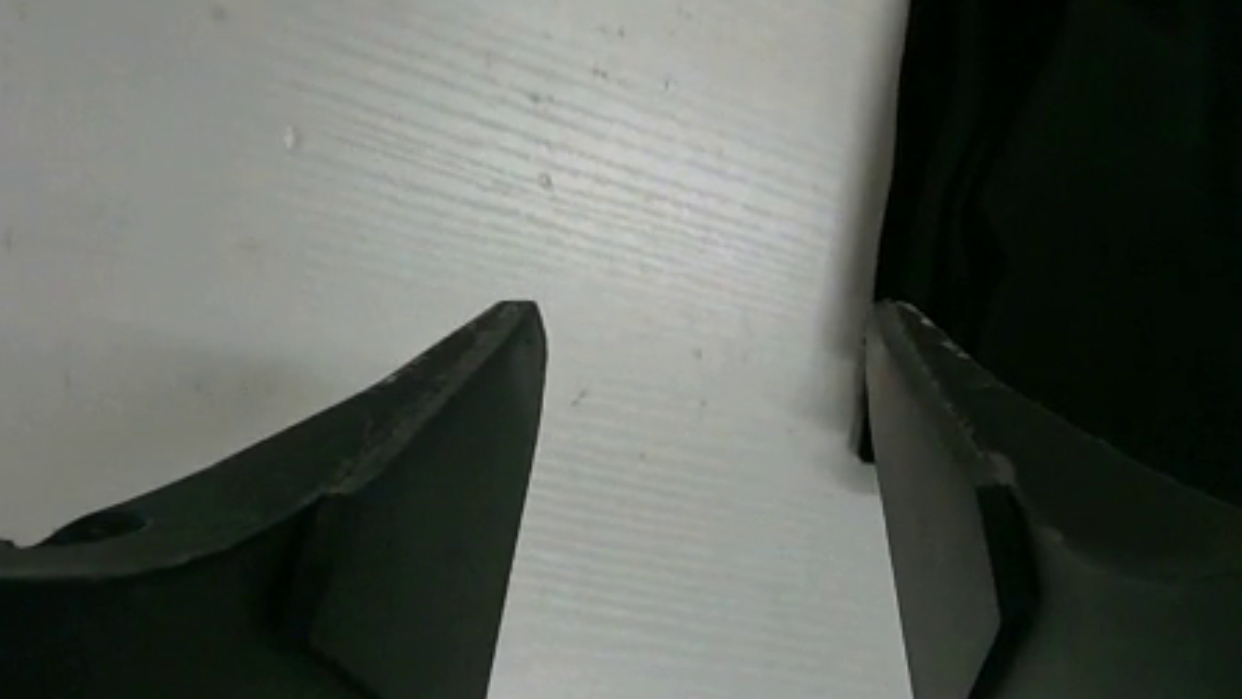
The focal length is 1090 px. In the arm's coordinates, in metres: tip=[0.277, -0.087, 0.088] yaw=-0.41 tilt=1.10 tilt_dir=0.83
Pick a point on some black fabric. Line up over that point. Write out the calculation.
Black fabric: pixel (1159, 207)
Going straight down, the gripper lands at: (500, 332)
Error right in the picture ≈ 0.186 m
Error up in the picture ≈ 0.035 m
Picture right, in the arm's axes = (cos(yaw), sin(yaw)) = (cos(-0.41), sin(-0.41)) = (0.917, -0.399)
Picture up, in the arm's axes = (-sin(yaw), cos(yaw)) = (0.399, 0.917)
Move = error right × picture right + error up × picture up = 0.186 × (0.917, -0.399) + 0.035 × (0.399, 0.917) = (0.185, -0.042) m
New position = tip + move = (0.277, -0.087) + (0.185, -0.042) = (0.462, -0.129) m
Length of the move = √(0.185² + (-0.042)²) = 0.190 m
Lined up already (within 0.02 m)? 0.190 ≥ 0.02, so no
